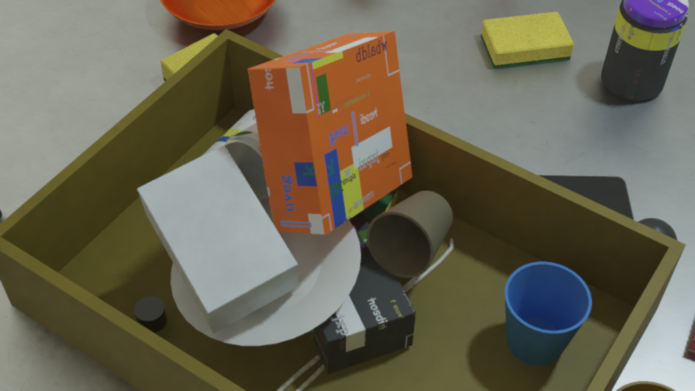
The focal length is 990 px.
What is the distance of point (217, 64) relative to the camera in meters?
1.22

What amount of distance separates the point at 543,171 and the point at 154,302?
1.662ft

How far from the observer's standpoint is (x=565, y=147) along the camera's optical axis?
1266 mm

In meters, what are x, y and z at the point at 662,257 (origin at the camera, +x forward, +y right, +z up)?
(1.026, 0.328, -0.065)

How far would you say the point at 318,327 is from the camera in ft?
3.33

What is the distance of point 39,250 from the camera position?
107.8cm

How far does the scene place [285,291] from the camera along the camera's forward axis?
3.286 ft

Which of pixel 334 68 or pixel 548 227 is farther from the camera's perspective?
pixel 548 227

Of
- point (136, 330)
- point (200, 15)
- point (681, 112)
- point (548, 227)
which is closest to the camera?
point (136, 330)

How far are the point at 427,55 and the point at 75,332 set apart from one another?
0.62 metres

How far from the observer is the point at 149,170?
47.02 inches

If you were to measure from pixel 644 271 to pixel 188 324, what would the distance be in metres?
0.50

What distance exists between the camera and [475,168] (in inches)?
43.51

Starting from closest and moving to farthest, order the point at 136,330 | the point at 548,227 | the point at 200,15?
1. the point at 136,330
2. the point at 548,227
3. the point at 200,15

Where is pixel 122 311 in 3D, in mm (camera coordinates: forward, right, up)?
(1093, -249, -128)

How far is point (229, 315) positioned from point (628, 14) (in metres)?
0.64

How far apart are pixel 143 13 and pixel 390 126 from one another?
526 mm

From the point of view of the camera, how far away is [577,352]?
1.06m

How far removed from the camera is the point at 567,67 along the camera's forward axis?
1.36m

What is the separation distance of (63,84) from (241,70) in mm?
266

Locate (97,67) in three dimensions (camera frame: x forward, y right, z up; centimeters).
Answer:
(135.5, -34.4, 17.6)

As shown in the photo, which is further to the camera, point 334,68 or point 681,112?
point 681,112

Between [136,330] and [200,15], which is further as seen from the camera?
[200,15]
